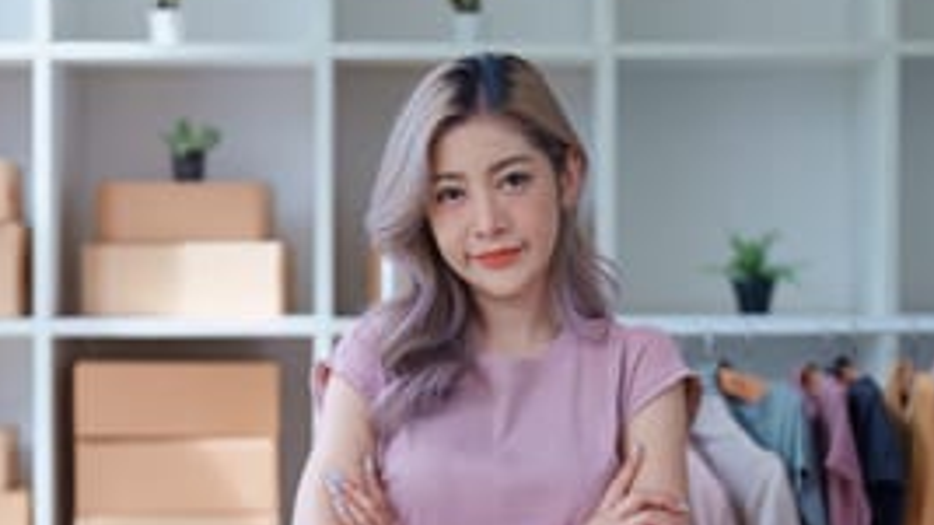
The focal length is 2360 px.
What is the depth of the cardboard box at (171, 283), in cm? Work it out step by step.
Edge pixels: (80, 278), (287, 278)
True size ≈ 37.7 cm
Size in the image = 287 − 80 = 207 px
Depth = focal length × true size ÷ size in the image = 2360 × 37.7 ÷ 207 = 429.8 cm
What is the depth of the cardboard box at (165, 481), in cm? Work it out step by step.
Edge pixels: (74, 480), (279, 473)
True size ≈ 37.2 cm
Size in the image = √((279 − 74)² + (480 − 473)²) = 205 px
Depth = focal length × true size ÷ size in the image = 2360 × 37.2 ÷ 205 = 428.3 cm
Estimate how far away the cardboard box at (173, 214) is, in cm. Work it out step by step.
Edge pixels: (96, 211), (271, 211)
True size ≈ 32.0 cm
Size in the image = 271 − 96 = 175 px
Depth = focal length × true size ÷ size in the image = 2360 × 32.0 ÷ 175 = 431.5 cm
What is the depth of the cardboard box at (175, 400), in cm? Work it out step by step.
Edge pixels: (73, 399), (279, 399)
True size ≈ 37.5 cm
Size in the image = 279 − 73 = 206 px
Depth = focal length × true size ÷ size in the image = 2360 × 37.5 ÷ 206 = 429.6 cm
